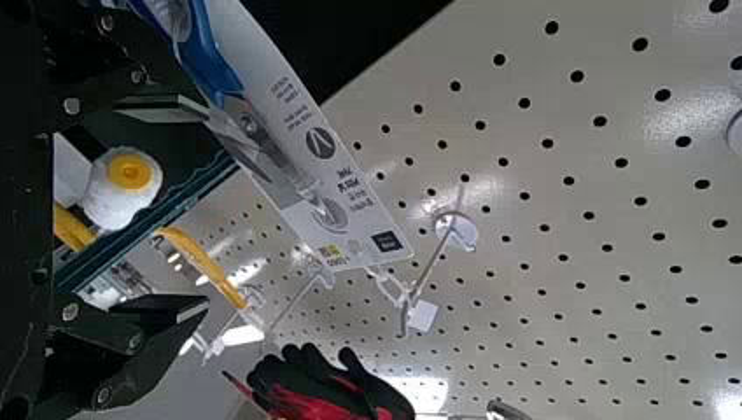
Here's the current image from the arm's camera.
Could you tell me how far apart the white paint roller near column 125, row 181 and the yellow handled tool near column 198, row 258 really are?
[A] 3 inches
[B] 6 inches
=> [A]
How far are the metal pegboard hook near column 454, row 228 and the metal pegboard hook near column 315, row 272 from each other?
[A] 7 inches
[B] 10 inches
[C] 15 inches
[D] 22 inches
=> [A]
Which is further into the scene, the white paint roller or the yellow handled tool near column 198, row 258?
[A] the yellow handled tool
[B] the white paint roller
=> [A]
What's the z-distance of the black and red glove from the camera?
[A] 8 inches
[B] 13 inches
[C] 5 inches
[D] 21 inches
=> [B]
